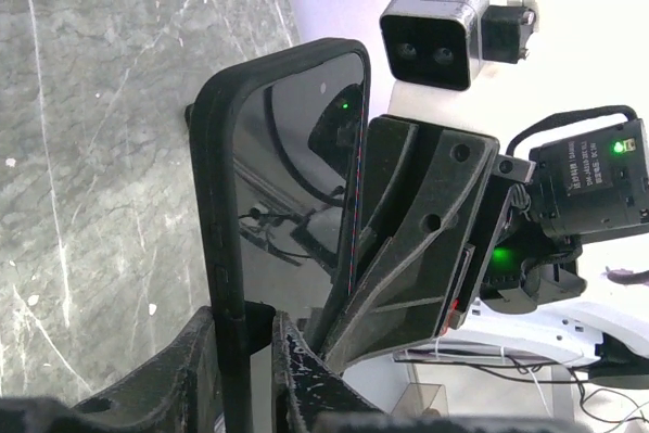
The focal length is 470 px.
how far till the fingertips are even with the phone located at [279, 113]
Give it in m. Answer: Looks like 0.023 m.
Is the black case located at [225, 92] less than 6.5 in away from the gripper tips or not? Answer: yes
